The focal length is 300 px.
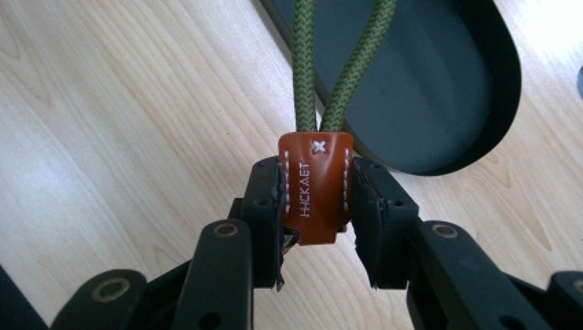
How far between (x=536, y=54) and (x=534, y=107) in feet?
0.162

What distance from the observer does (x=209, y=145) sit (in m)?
0.244

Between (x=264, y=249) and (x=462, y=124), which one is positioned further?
(x=462, y=124)

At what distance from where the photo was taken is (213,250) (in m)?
0.062

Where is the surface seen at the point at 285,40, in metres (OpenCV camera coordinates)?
(-0.005, -0.104, 0.249)

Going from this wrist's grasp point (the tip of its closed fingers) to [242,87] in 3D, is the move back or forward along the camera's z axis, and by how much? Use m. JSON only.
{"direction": "forward", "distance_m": 0.134}

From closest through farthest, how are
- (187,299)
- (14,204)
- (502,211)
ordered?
(187,299), (14,204), (502,211)

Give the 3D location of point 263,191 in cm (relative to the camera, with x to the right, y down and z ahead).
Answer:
(-0.7, 0.7, 8.0)

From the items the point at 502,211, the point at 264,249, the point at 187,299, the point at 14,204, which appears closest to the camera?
the point at 187,299

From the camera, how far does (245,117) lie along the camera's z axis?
24.7cm

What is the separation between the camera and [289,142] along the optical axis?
9.3 cm

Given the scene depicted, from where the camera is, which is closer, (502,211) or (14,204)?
(14,204)

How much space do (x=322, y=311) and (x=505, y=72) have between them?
25.4 cm

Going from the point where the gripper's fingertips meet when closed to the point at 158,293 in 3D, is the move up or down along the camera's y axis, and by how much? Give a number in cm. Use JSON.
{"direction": "down", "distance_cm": 2.0}

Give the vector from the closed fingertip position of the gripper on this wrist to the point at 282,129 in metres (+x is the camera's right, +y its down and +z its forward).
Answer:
(-0.016, -0.035, 0.137)

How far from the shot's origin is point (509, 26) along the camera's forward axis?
10.61 inches

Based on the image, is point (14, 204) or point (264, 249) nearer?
point (264, 249)

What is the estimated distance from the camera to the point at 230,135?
0.246 m

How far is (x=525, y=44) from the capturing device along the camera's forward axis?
0.271 metres

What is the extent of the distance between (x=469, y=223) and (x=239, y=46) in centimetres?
25.2

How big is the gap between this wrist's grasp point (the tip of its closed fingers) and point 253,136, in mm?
144

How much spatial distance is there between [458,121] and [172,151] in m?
0.246

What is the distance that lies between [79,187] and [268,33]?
19.7 cm

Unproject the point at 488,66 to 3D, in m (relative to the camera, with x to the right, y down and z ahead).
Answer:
(0.175, -0.087, 0.263)

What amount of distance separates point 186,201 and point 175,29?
5.51 inches

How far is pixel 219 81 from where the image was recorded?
0.803 ft

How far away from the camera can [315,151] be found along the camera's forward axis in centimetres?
9.3
